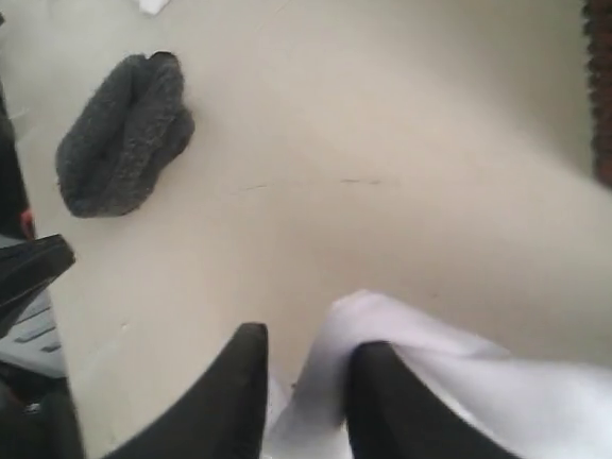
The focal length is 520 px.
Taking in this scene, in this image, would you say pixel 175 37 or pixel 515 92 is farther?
pixel 175 37

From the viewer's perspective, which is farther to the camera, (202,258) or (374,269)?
(202,258)

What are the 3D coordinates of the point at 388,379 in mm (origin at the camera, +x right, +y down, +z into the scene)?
(14, 26, 92)

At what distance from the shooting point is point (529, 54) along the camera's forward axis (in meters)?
0.488

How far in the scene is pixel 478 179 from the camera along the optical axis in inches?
17.52

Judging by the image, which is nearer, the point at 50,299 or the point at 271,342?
the point at 271,342

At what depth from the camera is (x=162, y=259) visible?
580 mm

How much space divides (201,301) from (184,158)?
0.222 metres

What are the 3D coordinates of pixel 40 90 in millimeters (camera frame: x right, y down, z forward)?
(-501, -263, 991)

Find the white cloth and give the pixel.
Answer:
(496,405)

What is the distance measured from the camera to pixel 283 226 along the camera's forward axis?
0.521 m

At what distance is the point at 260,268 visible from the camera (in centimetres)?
50.6

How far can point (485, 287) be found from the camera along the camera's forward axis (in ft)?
1.291

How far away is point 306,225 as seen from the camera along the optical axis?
50.7 cm

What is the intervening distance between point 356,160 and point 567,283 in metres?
0.228

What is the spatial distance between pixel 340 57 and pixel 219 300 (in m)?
0.322

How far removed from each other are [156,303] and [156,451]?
49.8cm

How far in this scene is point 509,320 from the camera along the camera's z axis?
0.373 m
